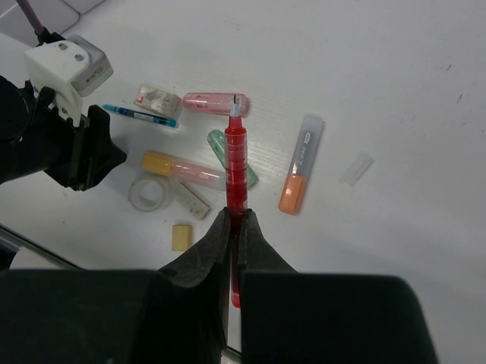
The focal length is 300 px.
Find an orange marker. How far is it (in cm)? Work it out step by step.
Position in the image: (313, 124)
Endpoints: (287, 212), (315, 116)
Size in the image = sqrt((315 - 287)^2 + (212 - 116)^2) = 100 px
Physical size: about 11.8 cm
Depth = focal length * physical size / size in the image = 300 * 11.8 / 100 = 35.4 cm
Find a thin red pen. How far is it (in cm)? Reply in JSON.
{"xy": [235, 133], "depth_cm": 12.3}
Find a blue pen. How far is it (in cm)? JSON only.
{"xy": [134, 114], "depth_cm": 40.1}
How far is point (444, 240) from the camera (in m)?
0.319
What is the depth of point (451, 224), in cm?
31.8
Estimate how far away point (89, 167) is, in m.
0.321
